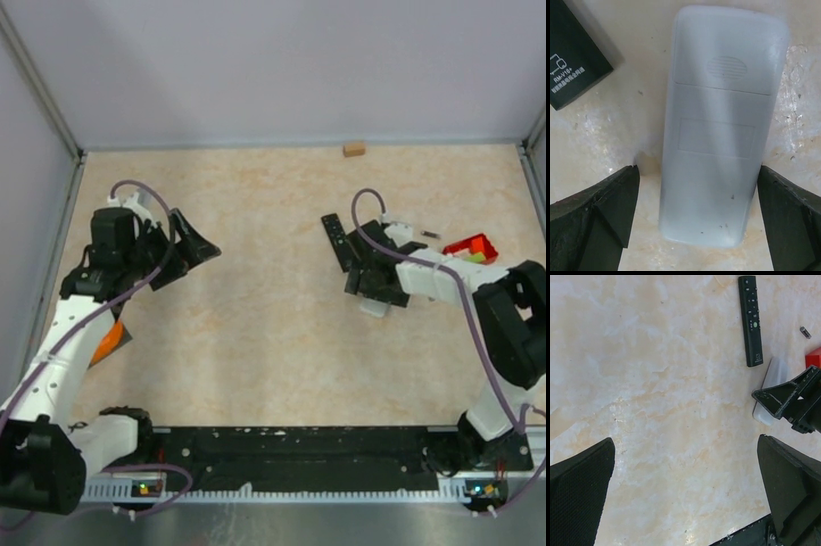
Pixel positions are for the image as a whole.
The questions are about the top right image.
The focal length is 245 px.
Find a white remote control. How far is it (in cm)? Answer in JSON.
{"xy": [719, 125], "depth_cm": 12.4}
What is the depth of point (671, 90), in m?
0.12
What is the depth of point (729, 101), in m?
0.12
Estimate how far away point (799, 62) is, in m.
0.13
